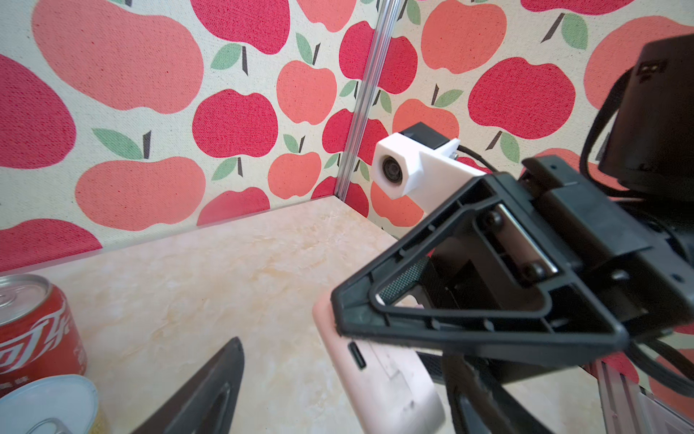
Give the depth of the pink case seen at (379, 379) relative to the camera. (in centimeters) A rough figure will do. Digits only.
9
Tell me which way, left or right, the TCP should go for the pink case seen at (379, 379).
right
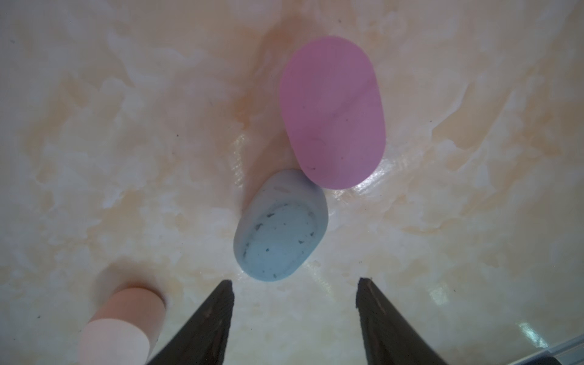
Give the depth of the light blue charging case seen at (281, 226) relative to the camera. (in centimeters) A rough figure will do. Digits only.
10
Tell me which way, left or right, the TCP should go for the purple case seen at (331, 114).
right
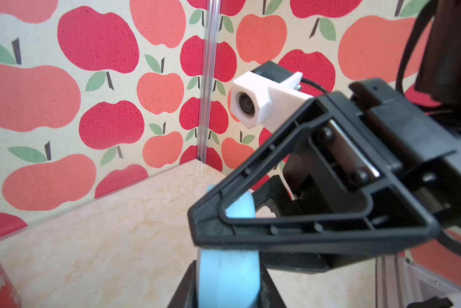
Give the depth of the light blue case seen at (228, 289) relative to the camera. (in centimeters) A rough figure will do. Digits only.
7
